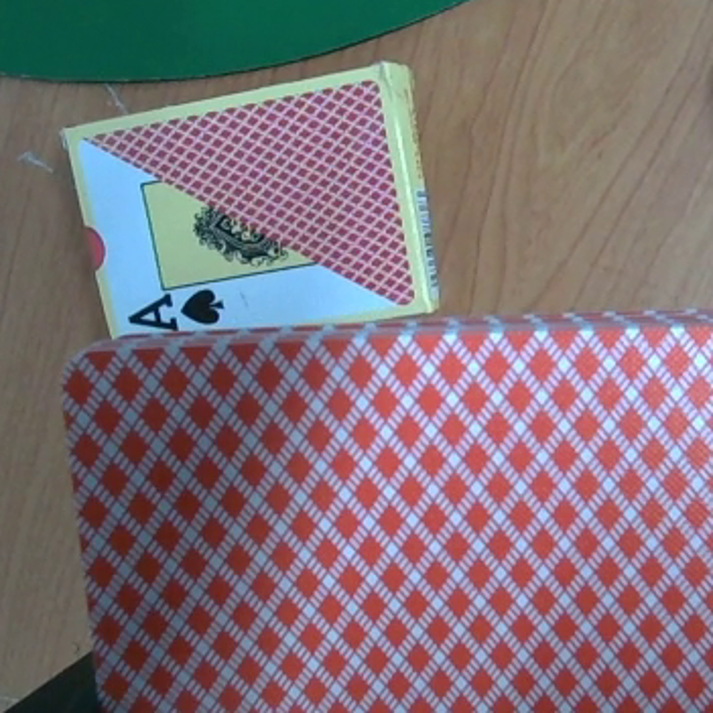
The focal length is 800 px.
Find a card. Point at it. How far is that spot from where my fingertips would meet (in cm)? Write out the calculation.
Where the fingertips would meet: at (451, 670), depth ≈ 9.5 cm
Card: at (271, 206), depth ≈ 20.8 cm
Forward = object depth - fingertip depth = 20.8 - 9.5 = 11.3 cm
Right of the fingertips ≈ -4.6 cm
Down from the fingertips ≈ -8.1 cm
Straight-line distance = √(forward² + right² + down²) = √(11.3² + (-4.6)² + (-8.1)²) = 14.6 cm
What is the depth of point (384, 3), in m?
0.21
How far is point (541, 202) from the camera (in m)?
0.22
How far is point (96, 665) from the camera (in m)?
0.07
